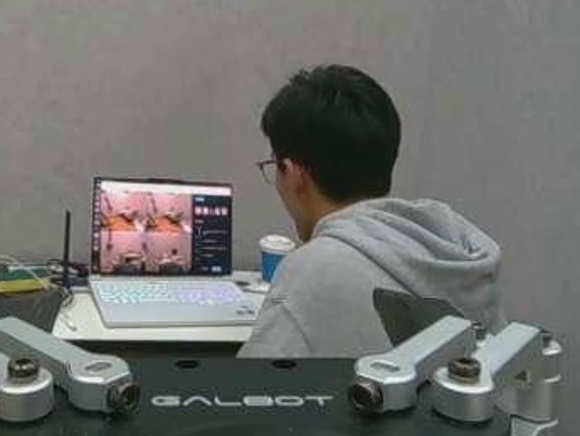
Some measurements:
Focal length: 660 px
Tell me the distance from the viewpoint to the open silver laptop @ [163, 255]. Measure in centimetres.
155.9 centimetres
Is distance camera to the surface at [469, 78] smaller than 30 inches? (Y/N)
N
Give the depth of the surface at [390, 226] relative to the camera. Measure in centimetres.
90.4 centimetres
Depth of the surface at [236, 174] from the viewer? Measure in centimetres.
180.2 centimetres
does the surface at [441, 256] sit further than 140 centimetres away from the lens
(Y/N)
N
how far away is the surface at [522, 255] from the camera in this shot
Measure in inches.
62.5 inches
